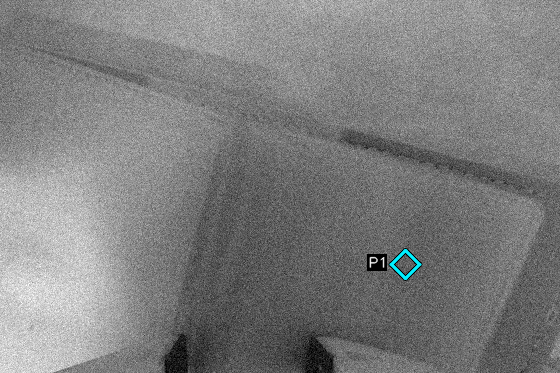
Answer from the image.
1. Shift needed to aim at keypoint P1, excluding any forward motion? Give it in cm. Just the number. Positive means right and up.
[3.4, 2.5]
